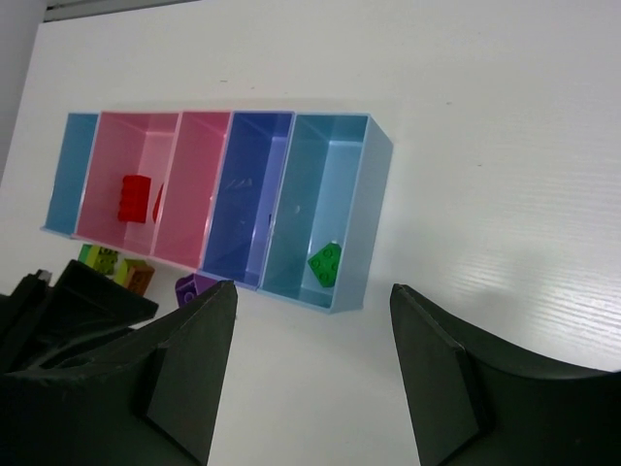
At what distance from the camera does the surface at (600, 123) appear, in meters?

Approx. 0.297 meters.

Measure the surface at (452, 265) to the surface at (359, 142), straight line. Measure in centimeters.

Approx. 15.2 centimeters.

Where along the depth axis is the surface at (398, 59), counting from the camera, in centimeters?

Approx. 38.3 centimeters.

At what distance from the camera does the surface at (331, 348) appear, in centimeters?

Approx. 37.8 centimeters.

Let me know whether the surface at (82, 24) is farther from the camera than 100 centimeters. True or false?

False.

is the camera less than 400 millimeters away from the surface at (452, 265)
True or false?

True.

